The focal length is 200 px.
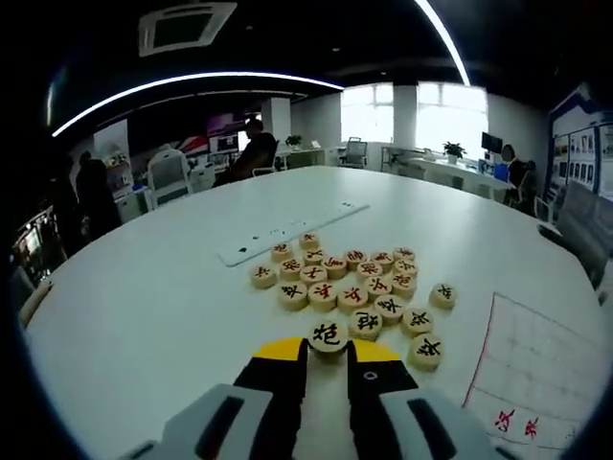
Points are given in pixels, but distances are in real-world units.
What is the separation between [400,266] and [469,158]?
4.562 m

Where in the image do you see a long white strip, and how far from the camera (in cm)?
(287, 230), 30.9 cm

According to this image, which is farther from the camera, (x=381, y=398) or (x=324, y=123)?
(x=324, y=123)

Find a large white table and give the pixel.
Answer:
[144, 297]

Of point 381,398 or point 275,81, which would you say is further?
point 275,81

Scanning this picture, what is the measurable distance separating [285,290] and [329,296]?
0.129ft

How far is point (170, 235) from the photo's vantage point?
32.5 centimetres

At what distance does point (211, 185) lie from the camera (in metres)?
2.440

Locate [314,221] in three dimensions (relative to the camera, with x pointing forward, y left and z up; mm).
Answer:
(335, 10, 44)

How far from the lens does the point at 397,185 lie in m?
0.589

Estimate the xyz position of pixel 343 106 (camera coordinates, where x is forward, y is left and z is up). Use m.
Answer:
(4.662, -0.635, 3.954)

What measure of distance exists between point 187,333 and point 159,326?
39mm

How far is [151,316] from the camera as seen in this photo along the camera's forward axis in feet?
0.488

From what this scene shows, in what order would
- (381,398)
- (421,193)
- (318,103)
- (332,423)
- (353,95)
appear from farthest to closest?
(318,103), (353,95), (421,193), (332,423), (381,398)

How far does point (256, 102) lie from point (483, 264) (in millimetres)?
7039

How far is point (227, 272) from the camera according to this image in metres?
0.219

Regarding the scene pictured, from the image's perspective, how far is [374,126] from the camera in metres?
4.324

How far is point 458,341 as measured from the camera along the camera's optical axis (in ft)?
0.403

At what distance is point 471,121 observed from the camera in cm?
267.1
